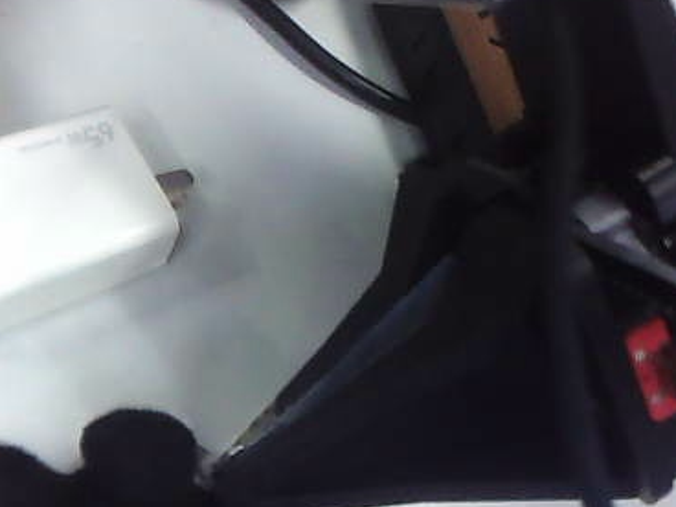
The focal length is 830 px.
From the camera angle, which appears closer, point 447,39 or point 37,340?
point 37,340

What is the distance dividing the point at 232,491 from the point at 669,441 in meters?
0.084

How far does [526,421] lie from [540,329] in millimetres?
21

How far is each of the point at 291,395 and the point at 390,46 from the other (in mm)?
189

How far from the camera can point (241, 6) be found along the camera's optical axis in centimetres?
31.4

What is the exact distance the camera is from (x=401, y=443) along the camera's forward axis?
16.7 cm

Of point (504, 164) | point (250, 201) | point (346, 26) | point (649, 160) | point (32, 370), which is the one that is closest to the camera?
point (649, 160)

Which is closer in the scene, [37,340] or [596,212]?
[596,212]

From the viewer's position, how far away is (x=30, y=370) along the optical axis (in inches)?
8.96

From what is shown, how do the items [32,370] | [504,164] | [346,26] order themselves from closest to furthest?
[504,164] → [32,370] → [346,26]

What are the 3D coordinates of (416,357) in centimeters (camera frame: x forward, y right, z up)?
(15.6, 1.5, -2.0)

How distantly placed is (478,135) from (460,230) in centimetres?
11.0

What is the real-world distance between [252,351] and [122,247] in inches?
2.16

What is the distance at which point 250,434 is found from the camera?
17.5cm

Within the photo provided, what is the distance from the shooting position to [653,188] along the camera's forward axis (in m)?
0.149

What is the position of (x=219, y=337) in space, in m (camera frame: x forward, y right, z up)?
(0.253, -0.036, -0.026)

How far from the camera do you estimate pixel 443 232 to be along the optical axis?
18.3 cm

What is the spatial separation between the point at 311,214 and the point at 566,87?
0.460 feet

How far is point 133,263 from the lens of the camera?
0.236 meters

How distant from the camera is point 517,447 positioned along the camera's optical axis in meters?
0.165

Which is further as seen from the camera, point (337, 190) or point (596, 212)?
point (337, 190)

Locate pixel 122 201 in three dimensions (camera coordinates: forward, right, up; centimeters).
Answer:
(22.6, -5.9, 1.4)

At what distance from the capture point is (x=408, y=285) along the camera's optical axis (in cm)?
18.0
